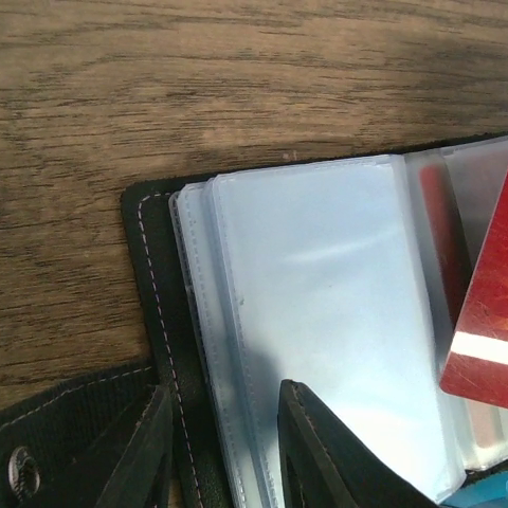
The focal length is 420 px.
My fingers reach the red credit card once I move 7.0 cm right, 0.4 cm up and 1.2 cm forward.
